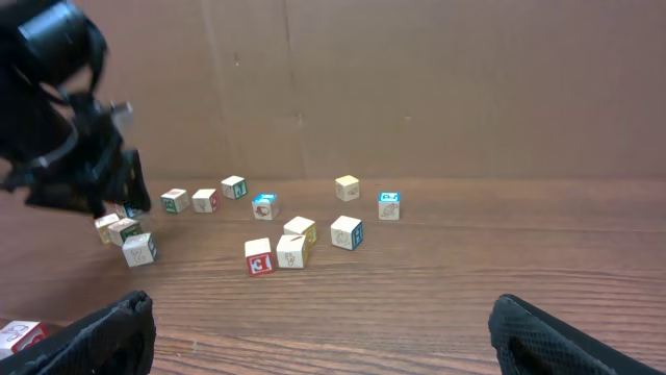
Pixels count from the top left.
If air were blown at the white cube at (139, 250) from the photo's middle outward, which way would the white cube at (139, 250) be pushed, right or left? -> left
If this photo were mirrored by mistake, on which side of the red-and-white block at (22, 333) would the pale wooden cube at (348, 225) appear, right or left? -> left
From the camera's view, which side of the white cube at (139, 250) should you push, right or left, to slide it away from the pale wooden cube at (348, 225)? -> right
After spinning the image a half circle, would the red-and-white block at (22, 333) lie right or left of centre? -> right
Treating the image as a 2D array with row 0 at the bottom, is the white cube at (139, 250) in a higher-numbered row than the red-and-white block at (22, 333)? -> yes
